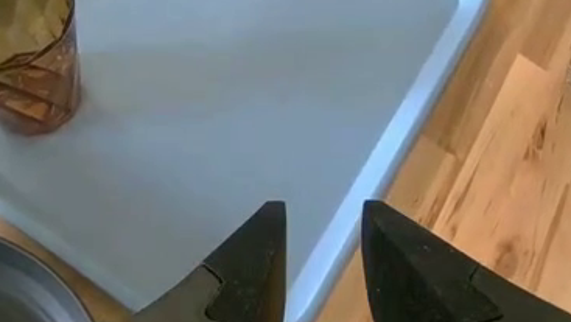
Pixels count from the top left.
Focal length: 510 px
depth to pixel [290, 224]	38.2 centimetres
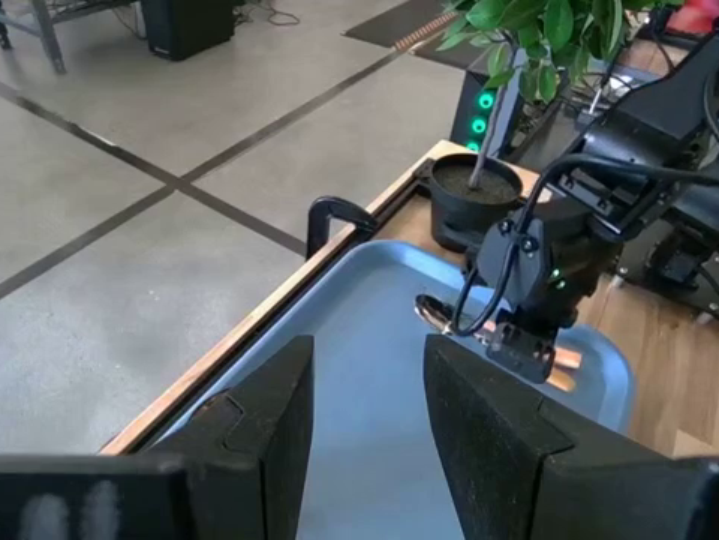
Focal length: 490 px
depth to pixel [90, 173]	215.4 centimetres
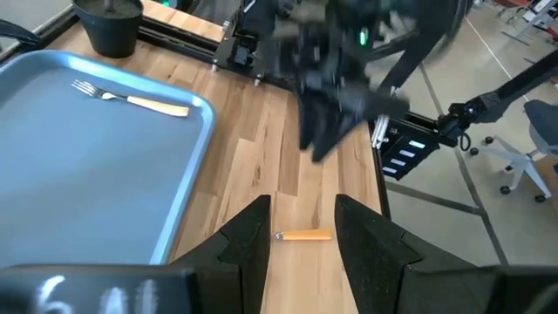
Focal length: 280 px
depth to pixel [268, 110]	65.8 centimetres
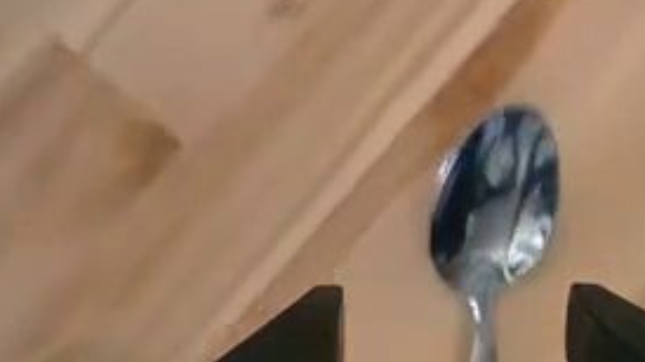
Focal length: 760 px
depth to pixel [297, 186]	22.7 centimetres
